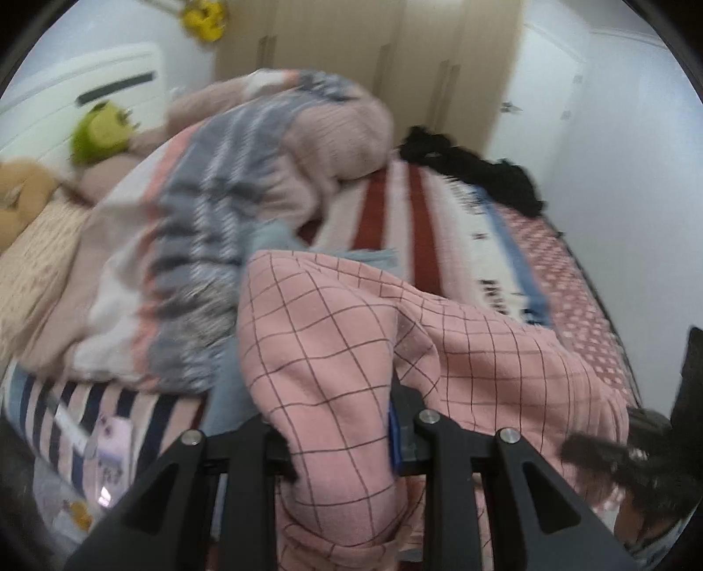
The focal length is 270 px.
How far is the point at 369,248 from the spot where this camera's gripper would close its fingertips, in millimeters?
468

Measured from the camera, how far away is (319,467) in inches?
2.52

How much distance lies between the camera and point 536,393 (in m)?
0.106

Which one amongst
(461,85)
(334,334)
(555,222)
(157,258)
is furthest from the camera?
(555,222)

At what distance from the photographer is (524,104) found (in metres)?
1.679

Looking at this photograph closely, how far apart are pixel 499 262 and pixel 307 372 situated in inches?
26.75

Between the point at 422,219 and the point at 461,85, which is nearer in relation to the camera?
the point at 422,219

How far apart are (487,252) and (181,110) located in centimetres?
95.9

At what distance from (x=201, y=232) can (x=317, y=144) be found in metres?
0.272

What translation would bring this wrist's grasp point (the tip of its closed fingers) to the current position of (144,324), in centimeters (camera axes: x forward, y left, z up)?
(15.8, 27.9, -0.5)

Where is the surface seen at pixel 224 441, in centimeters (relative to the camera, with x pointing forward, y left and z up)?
(6.8, 3.9, -4.5)

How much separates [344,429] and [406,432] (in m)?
0.018

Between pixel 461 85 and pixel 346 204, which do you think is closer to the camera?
pixel 346 204

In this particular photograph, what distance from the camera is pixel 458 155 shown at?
37.82 inches

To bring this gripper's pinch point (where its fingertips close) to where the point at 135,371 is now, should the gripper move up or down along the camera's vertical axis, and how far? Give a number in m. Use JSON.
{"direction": "down", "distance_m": 0.069}

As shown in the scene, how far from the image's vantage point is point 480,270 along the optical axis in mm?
579

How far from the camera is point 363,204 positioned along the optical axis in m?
0.710

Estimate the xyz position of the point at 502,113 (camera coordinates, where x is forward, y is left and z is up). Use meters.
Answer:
(1.816, -1.461, 1.743)

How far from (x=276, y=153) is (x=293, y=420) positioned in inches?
16.59

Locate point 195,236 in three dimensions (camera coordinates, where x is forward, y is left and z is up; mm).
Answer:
(309, 204, 78)

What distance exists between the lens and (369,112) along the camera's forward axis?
662 millimetres

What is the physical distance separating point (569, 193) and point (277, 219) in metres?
2.813

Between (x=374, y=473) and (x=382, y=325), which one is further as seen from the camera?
(x=382, y=325)

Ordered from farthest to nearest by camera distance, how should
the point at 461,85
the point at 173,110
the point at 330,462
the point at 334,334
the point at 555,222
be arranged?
the point at 555,222
the point at 461,85
the point at 173,110
the point at 334,334
the point at 330,462

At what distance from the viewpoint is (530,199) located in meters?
0.858

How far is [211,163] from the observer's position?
0.337 m

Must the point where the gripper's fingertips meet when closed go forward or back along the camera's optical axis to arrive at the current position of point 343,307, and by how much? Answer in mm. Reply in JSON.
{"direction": "back", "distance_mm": 35}
